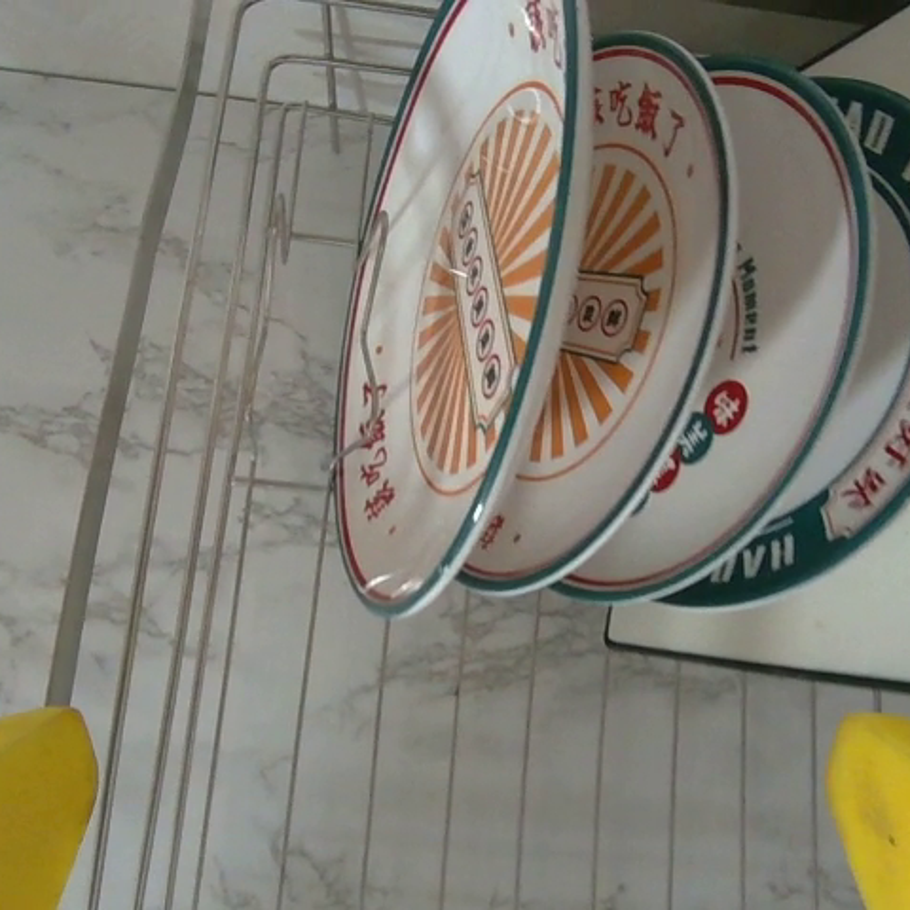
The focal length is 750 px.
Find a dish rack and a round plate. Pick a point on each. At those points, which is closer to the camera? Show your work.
Dish rack: pixel (497, 763), depth ≈ 31.5 cm
Round plate: pixel (643, 313), depth ≈ 21.0 cm
Compare the depths: 21.0 < 31.5
Closer to the camera: round plate
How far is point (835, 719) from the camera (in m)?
0.331
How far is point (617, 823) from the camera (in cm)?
31.5
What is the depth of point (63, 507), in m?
0.316
